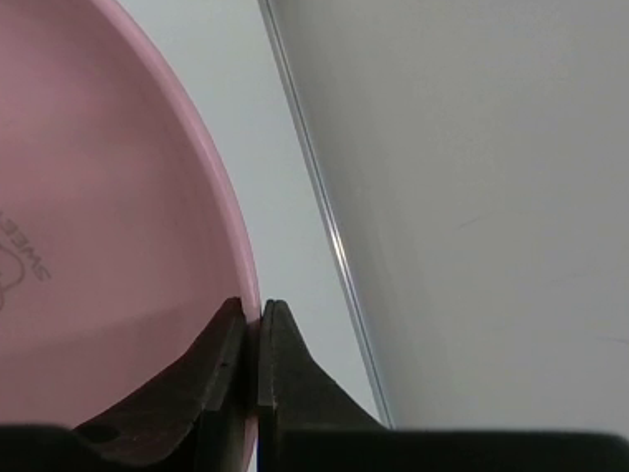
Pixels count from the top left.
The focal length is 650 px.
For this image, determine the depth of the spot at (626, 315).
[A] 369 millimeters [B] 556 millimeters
[B]
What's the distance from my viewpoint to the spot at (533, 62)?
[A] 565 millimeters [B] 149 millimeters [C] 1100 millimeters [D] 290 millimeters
[A]
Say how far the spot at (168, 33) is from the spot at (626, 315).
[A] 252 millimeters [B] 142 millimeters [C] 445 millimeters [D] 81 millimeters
[C]
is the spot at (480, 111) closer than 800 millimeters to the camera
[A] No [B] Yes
[B]
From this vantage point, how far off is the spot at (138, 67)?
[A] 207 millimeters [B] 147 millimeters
[B]
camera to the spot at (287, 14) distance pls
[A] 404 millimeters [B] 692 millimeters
[B]
